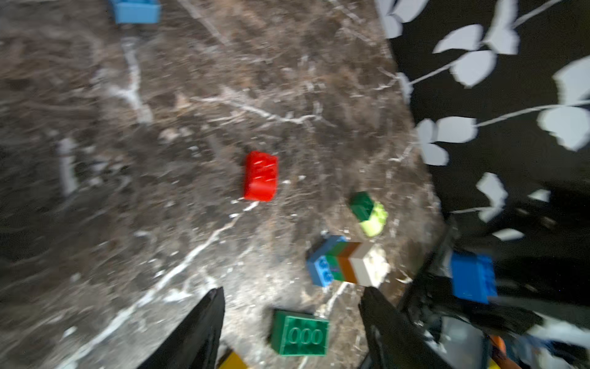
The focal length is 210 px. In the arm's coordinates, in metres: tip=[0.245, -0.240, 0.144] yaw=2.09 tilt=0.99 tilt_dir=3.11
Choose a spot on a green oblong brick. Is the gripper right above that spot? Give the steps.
Green oblong brick: pixel (300, 332)
Where the gripper would land: (203, 274)
Offset right in the picture ≈ 0.097 m
Offset up in the picture ≈ -0.056 m
Picture right, in the arm's axes = (cos(yaw), sin(yaw)) = (cos(2.09), sin(2.09)) = (-0.496, 0.868)
Picture up, in the arm's axes = (-sin(yaw), cos(yaw)) = (-0.868, -0.496)
Move = offset right × picture right + offset up × picture up = 0.097 × (-0.496, 0.868) + (-0.056) × (-0.868, -0.496) = (0.000, 0.112) m
Target = tip + move = (0.245, -0.240) + (0.000, 0.112) = (0.245, -0.128) m
Distance to move = √(0.000² + 0.112²) = 0.112 m
Lined up (within 0.02 m)? 0.112 ≥ 0.02, so no
